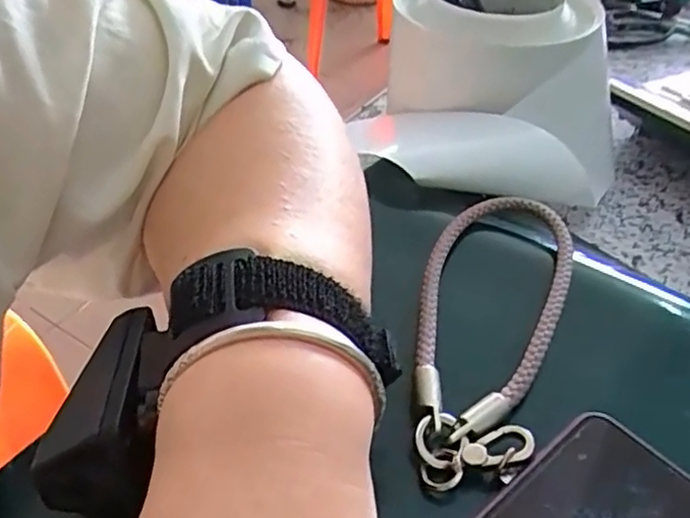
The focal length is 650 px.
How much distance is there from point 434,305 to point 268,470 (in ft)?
0.451

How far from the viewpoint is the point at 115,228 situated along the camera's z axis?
28.4 centimetres

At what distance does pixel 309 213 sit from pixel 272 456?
94mm

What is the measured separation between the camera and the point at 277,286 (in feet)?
0.616

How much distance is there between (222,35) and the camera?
27.6 centimetres

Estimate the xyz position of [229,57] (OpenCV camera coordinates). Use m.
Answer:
(-0.048, -0.083, 0.270)

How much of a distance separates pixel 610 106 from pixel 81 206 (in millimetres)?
360

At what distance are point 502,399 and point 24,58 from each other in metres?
0.201

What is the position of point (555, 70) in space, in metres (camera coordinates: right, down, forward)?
(0.123, -0.110, 0.383)

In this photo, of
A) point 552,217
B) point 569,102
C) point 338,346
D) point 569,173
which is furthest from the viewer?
point 569,102

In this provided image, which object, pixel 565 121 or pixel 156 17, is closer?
pixel 156 17

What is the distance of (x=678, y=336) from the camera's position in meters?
0.270

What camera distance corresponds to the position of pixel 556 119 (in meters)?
0.455

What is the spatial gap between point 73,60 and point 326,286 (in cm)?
11.6

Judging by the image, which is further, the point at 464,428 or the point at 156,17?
the point at 156,17

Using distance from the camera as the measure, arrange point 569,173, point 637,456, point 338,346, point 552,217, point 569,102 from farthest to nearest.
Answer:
point 569,102
point 569,173
point 552,217
point 637,456
point 338,346

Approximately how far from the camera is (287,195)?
0.228m

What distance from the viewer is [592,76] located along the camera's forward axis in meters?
0.406

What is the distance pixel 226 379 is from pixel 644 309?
0.662 feet

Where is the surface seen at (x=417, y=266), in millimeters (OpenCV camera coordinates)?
(34, 3, 304)

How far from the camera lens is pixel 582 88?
417mm

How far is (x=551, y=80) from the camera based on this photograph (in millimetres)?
393

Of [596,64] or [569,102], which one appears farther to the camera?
[569,102]
